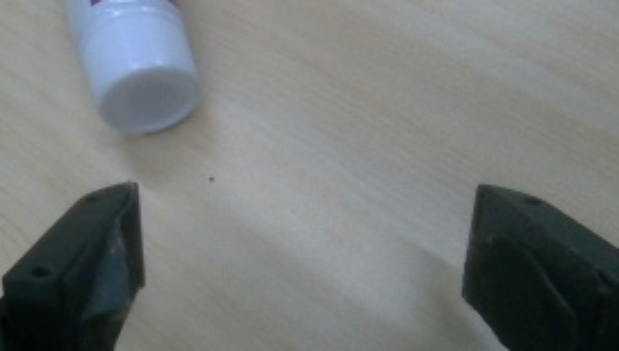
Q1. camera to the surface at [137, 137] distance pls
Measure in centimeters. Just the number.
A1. 13.8

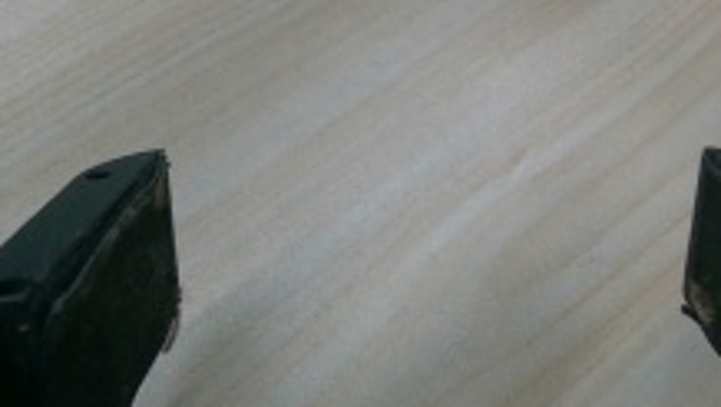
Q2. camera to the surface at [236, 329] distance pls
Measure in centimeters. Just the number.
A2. 12.0

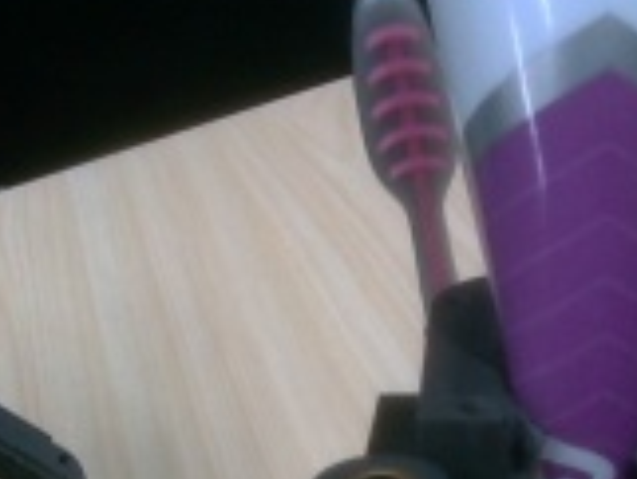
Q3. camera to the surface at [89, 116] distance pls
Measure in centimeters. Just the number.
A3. 55.2

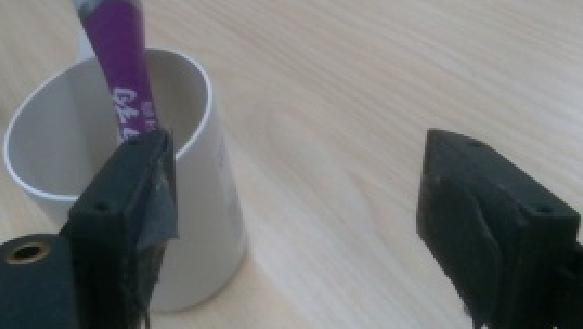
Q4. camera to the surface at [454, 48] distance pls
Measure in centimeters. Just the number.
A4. 31.4

